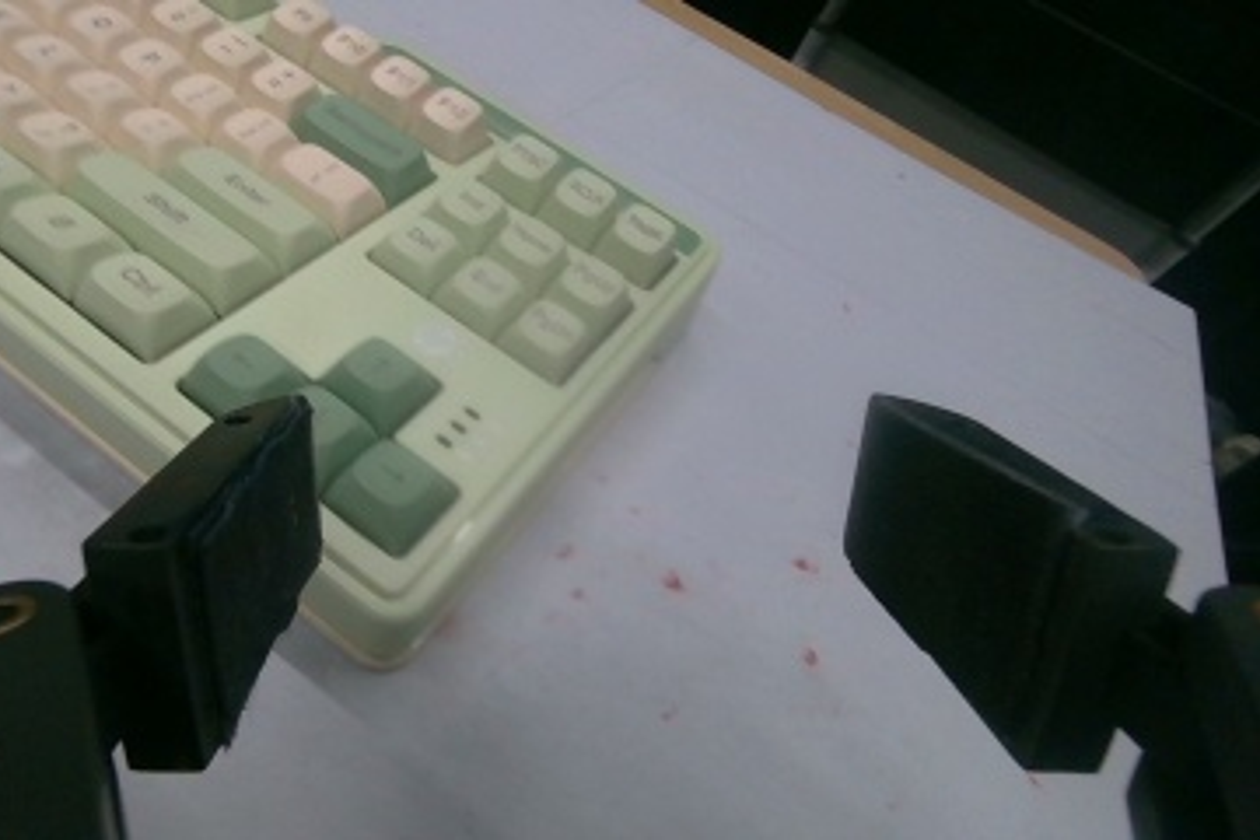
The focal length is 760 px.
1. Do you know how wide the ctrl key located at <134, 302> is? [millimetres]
22 mm
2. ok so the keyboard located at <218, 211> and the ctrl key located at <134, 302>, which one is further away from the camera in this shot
the keyboard
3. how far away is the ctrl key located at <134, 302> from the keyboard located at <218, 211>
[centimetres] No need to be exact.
4 cm
